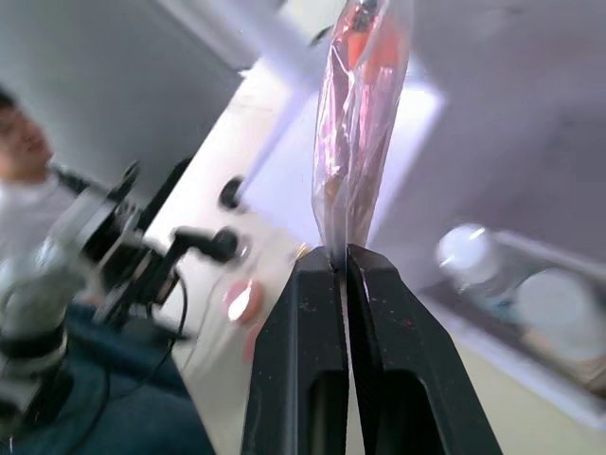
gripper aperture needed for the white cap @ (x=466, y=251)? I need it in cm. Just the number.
2.6

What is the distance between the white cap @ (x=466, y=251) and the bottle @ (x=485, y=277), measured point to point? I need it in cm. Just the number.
1.7

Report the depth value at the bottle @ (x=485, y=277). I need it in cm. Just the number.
17.3

